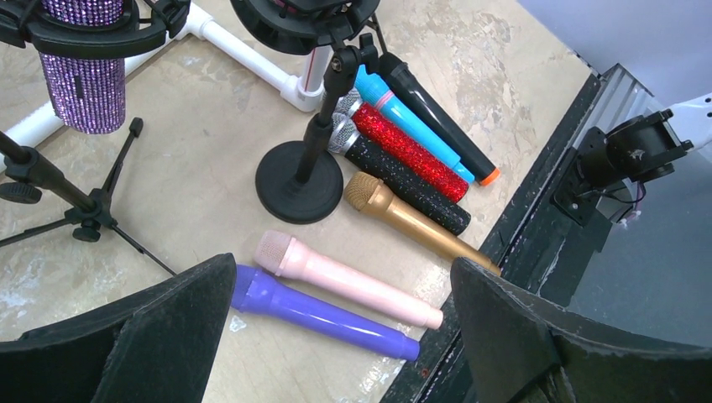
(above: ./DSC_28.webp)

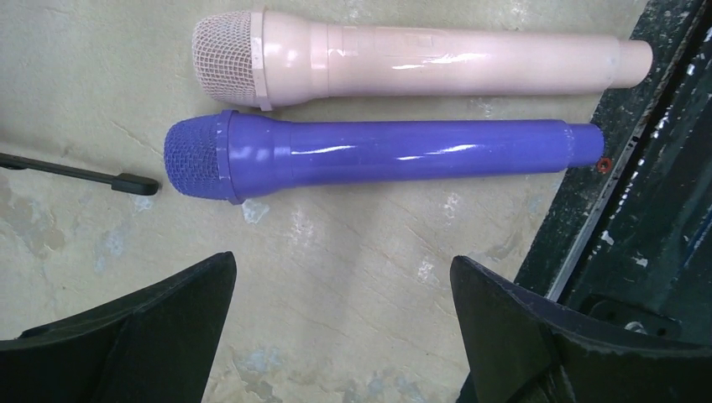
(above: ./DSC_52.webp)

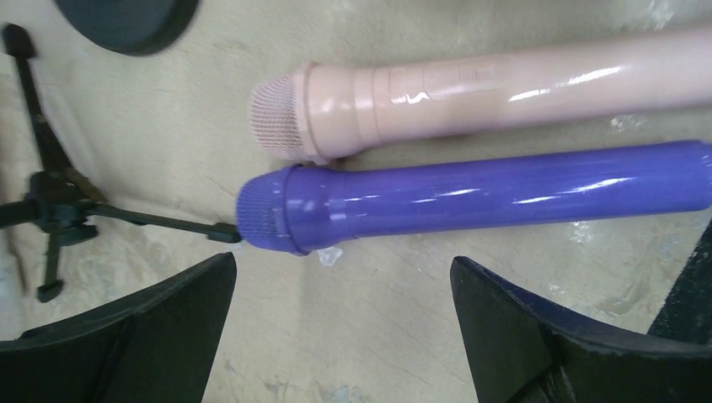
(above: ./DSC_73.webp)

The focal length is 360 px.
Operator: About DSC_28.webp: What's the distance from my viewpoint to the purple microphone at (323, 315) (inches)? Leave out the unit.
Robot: 15.3
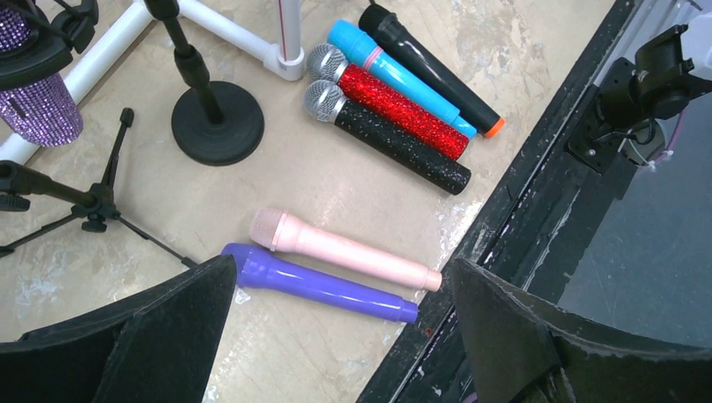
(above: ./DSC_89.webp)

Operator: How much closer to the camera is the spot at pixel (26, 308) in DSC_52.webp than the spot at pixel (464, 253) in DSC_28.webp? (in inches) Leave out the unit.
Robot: 9.2
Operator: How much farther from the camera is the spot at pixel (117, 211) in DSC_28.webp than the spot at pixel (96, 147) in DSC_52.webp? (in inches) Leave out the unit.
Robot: 7.2
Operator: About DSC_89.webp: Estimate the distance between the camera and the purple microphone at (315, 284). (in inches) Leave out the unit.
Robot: 15.9
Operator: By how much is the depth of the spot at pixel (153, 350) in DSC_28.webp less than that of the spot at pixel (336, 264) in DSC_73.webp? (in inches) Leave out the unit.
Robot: 5.6
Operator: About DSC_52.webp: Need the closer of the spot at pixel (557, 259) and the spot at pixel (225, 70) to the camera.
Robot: spot at pixel (225, 70)
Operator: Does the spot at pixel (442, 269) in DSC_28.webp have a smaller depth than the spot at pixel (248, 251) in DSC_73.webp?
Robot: no
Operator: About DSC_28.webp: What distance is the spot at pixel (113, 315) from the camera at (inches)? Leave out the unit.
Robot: 3.2
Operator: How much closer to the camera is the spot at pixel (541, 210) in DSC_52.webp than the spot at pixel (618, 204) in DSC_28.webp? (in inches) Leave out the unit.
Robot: 14.6
